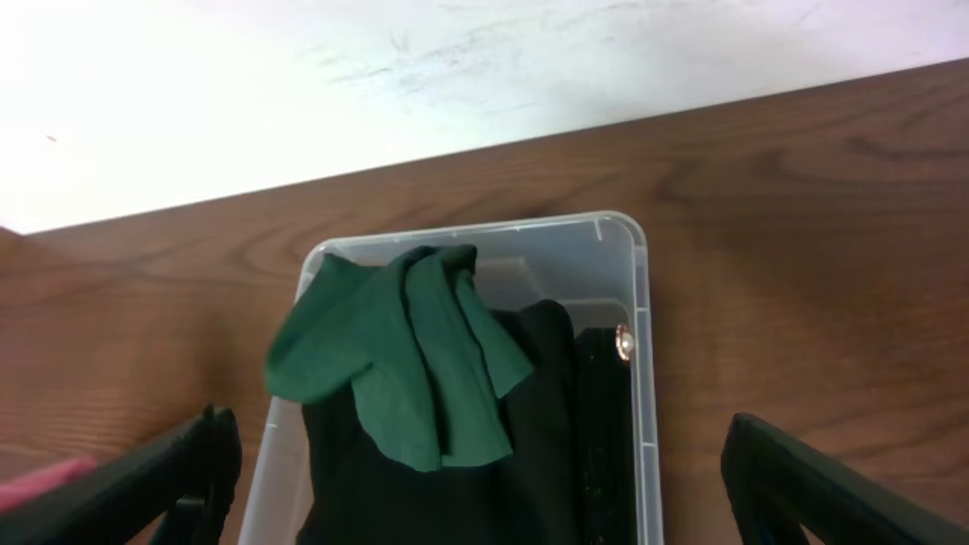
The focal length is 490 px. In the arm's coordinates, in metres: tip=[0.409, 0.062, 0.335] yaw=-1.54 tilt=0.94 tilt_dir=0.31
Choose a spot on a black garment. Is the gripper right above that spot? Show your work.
Black garment: pixel (603, 386)
Spot straight below the gripper: (621, 493)
Offset right in the picture ~ -0.003 m
Offset up in the picture ~ 0.062 m
Picture right, in the arm's axes = (cos(yaw), sin(yaw)) = (cos(-1.54), sin(-1.54)) = (0.031, -1.000)
Picture up, in the arm's axes = (-sin(yaw), cos(yaw)) = (1.000, 0.031)
Move = offset right * picture right + offset up * picture up = -0.003 * (0.031, -1.000) + 0.062 * (1.000, 0.031) = (0.062, 0.005) m
Goal = tip + move = (0.409, 0.062) + (0.062, 0.005) = (0.471, 0.067) m
Distance to move = sqrt(0.062**2 + 0.005**2) = 0.062 m
Lined up (within 0.02 m)? 0.062 >= 0.02, so no
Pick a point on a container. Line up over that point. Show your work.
Container: pixel (567, 258)
Spot straight below the gripper: (621, 493)
Offset right in the picture ~ -0.027 m
Offset up in the picture ~ 0.178 m
Picture right, in the arm's axes = (cos(yaw), sin(yaw)) = (cos(-1.54), sin(-1.54)) = (0.031, -1.000)
Picture up, in the arm's axes = (-sin(yaw), cos(yaw)) = (1.000, 0.031)
Move = offset right * picture right + offset up * picture up = -0.027 * (0.031, -1.000) + 0.178 * (1.000, 0.031) = (0.177, 0.033) m
Goal = tip + move = (0.409, 0.062) + (0.177, 0.033) = (0.586, 0.095) m
Distance to move = sqrt(0.177**2 + 0.033**2) = 0.180 m
Lined up before moving (within 0.02 m)? 0.180 >= 0.02, so no
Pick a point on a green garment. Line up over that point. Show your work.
Green garment: pixel (391, 327)
Spot straight below the gripper: (621, 493)
Offset right in the picture ~ -0.128 m
Offset up in the picture ~ 0.099 m
Picture right, in the arm's axes = (cos(yaw), sin(yaw)) = (cos(-1.54), sin(-1.54)) = (0.031, -1.000)
Picture up, in the arm's axes = (-sin(yaw), cos(yaw)) = (1.000, 0.031)
Move = offset right * picture right + offset up * picture up = -0.128 * (0.031, -1.000) + 0.099 * (1.000, 0.031) = (0.095, 0.131) m
Goal = tip + move = (0.409, 0.062) + (0.095, 0.131) = (0.504, 0.193) m
Distance to move = sqrt(0.095**2 + 0.131**2) = 0.162 m
Lined up before moving (within 0.02 m)? 0.162 >= 0.02, so no
